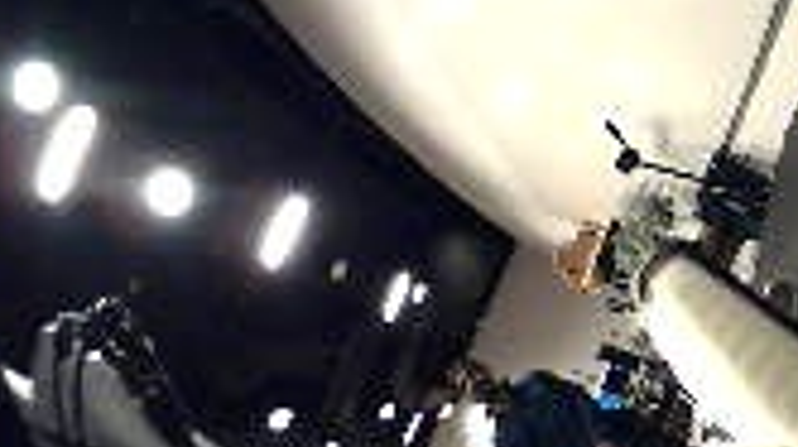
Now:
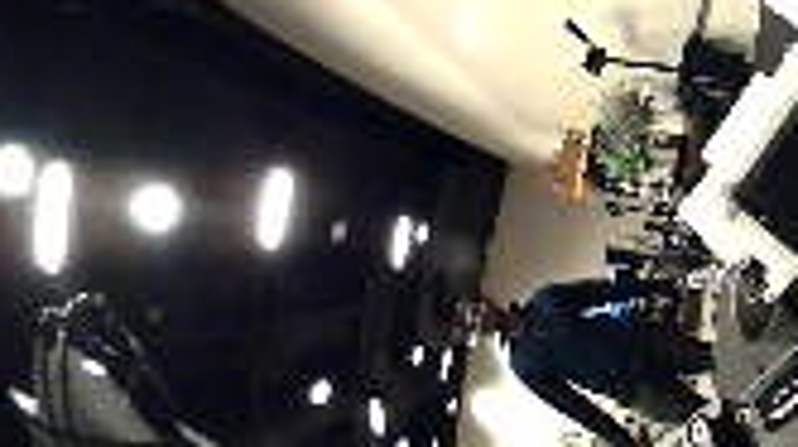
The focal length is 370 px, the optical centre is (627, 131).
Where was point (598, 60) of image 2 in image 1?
[629, 160]
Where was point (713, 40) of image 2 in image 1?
[739, 156]
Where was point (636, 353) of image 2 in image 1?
out of view
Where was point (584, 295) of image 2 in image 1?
[572, 386]
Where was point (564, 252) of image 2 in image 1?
[559, 339]
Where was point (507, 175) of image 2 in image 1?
[513, 253]
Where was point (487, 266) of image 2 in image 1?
[477, 339]
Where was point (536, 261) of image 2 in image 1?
[528, 342]
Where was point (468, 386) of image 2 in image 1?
out of view
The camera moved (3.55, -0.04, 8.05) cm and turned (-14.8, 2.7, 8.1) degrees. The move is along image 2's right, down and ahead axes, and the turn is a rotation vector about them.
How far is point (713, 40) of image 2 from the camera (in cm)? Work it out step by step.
In image 1: (739, 156)
Lens distortion: small
Corrected for the turn = (739, 156) rotated by (14.8, -2.7, -8.1) degrees = (718, 45)
Disparity in x = 718 − 713 = 5 px, too small to triangulate
Depth by eye ≈ 120.2 cm
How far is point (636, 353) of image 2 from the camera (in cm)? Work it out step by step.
In image 1: out of view, so can't triangulate
Depth by eye ≈ 139.5 cm
